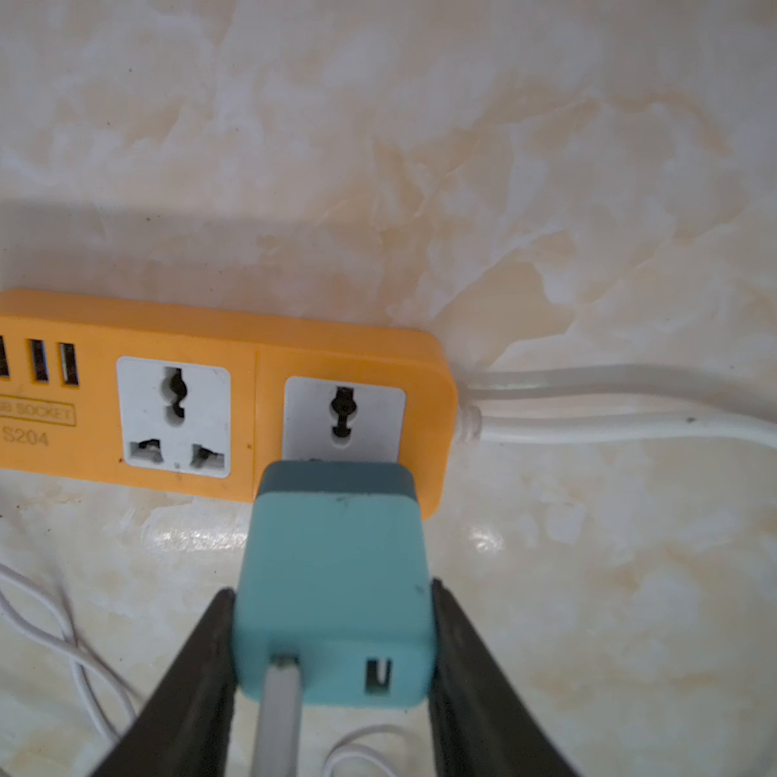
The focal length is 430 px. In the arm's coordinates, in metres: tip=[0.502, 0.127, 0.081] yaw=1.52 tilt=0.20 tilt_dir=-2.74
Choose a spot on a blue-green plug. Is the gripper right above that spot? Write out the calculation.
Blue-green plug: pixel (333, 538)
Spot straight below the gripper: (334, 621)
Offset right in the image ≈ -0.001 m
Offset up in the image ≈ 0.017 m
Image right, in the arm's axes = (cos(yaw), sin(yaw)) = (cos(1.52), sin(1.52)) = (0.051, 0.999)
Image up, in the arm's axes = (-sin(yaw), cos(yaw)) = (-0.999, 0.051)
Move = offset right × image right + offset up × image up = -0.001 × (0.051, 0.999) + 0.017 × (-0.999, 0.051) = (-0.017, 0.000) m
Goal = tip + move = (0.502, 0.127) + (-0.017, 0.000) = (0.485, 0.127) m
Length of the move = √((-0.017)² + 0.000²) = 0.017 m
Lined up (within 0.02 m)? 0.017 < 0.02, so yes
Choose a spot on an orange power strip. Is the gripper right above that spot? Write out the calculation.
Orange power strip: pixel (89, 443)
Spot straight below the gripper: (334, 621)
Offset right in the image ≈ -0.078 m
Offset up in the image ≈ 0.018 m
Image right, in the arm's axes = (cos(yaw), sin(yaw)) = (cos(1.52), sin(1.52)) = (0.051, 0.999)
Image up, in the arm's axes = (-sin(yaw), cos(yaw)) = (-0.999, 0.051)
Move = offset right × image right + offset up × image up = -0.078 × (0.051, 0.999) + 0.018 × (-0.999, 0.051) = (-0.022, -0.077) m
Goal = tip + move = (0.502, 0.127) + (-0.022, -0.077) = (0.480, 0.050) m
Length of the move = √((-0.022)² + (-0.077)²) = 0.080 m
Lined up (within 0.02 m)? 0.080 ≥ 0.02, so no
